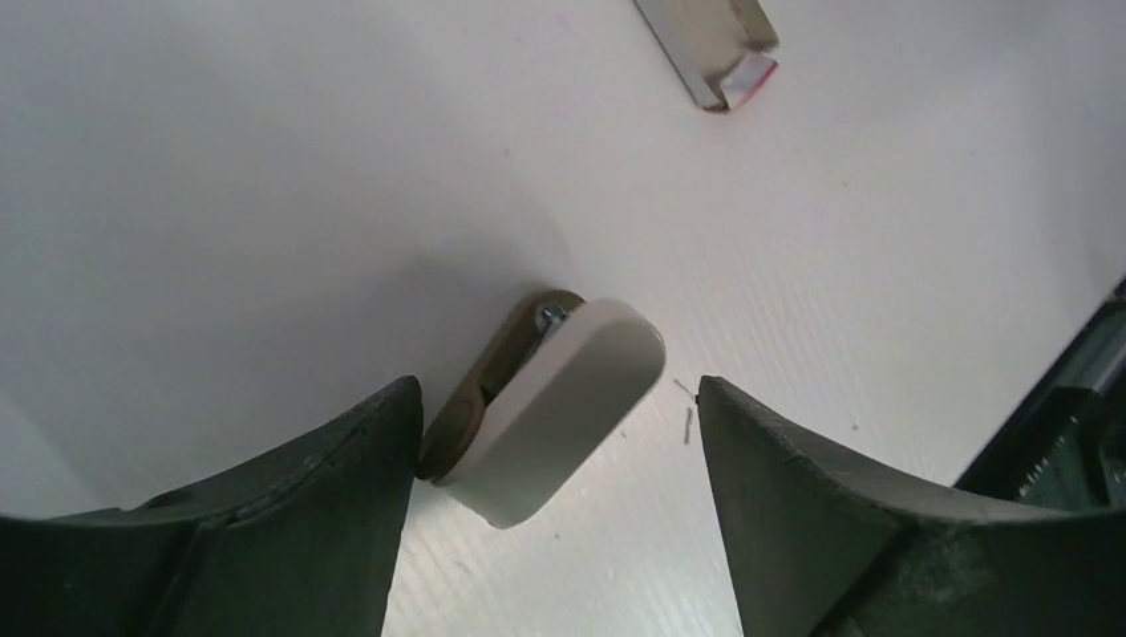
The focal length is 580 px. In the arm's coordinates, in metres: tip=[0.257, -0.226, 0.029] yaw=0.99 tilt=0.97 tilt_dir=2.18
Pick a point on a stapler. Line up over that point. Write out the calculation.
Stapler: pixel (557, 405)
Where the gripper would land: (559, 389)
Error right in the image ≈ -0.009 m
Error up in the image ≈ -0.001 m
Image right, in the arm's axes = (cos(yaw), sin(yaw)) = (cos(0.99), sin(0.99)) = (0.549, 0.836)
Image up, in the arm's axes = (-sin(yaw), cos(yaw)) = (-0.836, 0.549)
Move = error right * image right + error up * image up = -0.009 * (0.549, 0.836) + (-0.001) * (-0.836, 0.549) = (-0.004, -0.008) m
New position = tip + move = (0.257, -0.226) + (-0.004, -0.008) = (0.253, -0.234) m
Length of the move = sqrt((-0.004)^2 + (-0.008)^2) = 0.009 m
Lined up before moving (within 0.02 m)? 0.009 < 0.02, so yes
